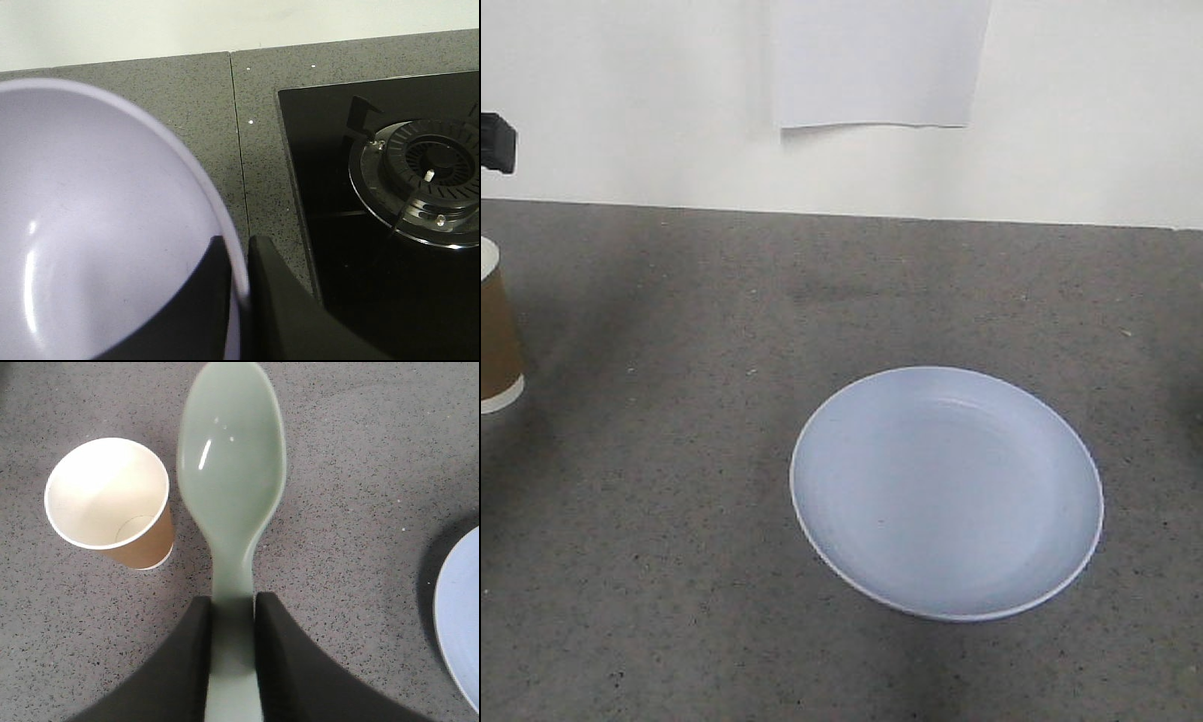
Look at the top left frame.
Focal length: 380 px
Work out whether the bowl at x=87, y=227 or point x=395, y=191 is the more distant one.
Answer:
point x=395, y=191
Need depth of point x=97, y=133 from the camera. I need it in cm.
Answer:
15.8 cm
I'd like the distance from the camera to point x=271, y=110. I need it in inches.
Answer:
20.4 in
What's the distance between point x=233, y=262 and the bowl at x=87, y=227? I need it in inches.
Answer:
3.8 in
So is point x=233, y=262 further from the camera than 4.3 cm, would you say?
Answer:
yes
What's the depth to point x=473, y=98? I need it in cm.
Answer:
50.2 cm
